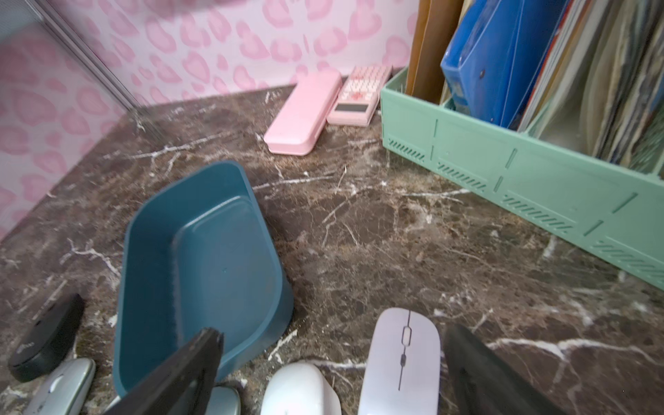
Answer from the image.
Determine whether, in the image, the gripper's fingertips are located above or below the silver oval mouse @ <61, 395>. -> above
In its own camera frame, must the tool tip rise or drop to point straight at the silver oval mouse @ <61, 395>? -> down
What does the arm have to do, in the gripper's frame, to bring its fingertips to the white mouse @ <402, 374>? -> right by 6.0 cm; down by 11.4 cm; forward by 5.4 cm
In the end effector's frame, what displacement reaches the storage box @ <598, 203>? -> right by 22.3 cm; up by 0.5 cm; forward by 11.4 cm
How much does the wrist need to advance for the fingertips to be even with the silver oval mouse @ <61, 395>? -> 7.3 cm
